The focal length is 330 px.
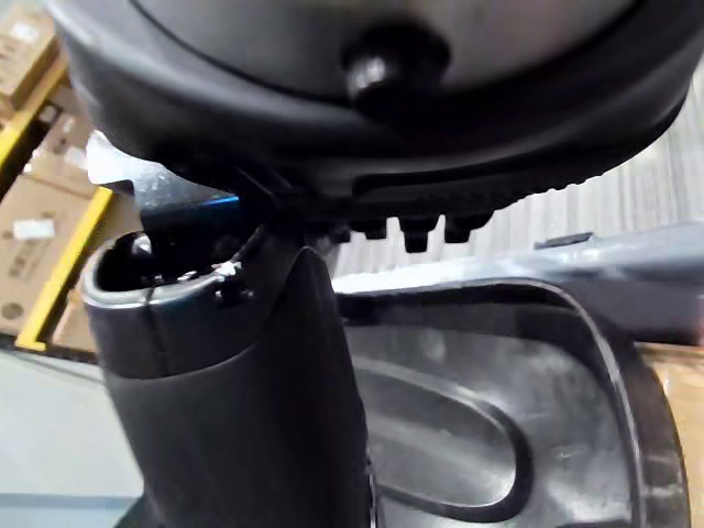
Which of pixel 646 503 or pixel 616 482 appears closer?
pixel 646 503

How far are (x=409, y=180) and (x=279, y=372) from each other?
0.044 meters

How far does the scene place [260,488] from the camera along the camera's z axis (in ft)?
0.206

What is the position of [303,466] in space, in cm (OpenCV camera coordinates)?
(-1.1, 3.9, 6.7)

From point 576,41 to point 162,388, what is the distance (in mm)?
82

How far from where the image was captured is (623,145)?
2.43 inches

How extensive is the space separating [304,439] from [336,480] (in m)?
0.017

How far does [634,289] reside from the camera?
0.341 ft

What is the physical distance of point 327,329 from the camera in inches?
2.80

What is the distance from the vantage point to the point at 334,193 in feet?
0.221

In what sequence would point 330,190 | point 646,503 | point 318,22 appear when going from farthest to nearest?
1. point 646,503
2. point 330,190
3. point 318,22

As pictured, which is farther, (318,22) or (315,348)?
(315,348)

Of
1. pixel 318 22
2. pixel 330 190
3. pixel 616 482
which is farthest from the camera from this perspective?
pixel 616 482

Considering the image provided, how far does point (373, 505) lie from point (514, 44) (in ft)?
0.388

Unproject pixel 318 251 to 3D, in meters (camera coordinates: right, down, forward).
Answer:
(-0.009, -0.004, 0.074)

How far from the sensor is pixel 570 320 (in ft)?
0.515

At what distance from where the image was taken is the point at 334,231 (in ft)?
0.257

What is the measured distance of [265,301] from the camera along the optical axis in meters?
0.057

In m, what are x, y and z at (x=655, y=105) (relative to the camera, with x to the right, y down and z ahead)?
(0.049, -0.027, 0.055)

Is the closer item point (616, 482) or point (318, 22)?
point (318, 22)

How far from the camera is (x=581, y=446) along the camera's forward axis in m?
0.157

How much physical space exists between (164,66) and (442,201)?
5.4 centimetres
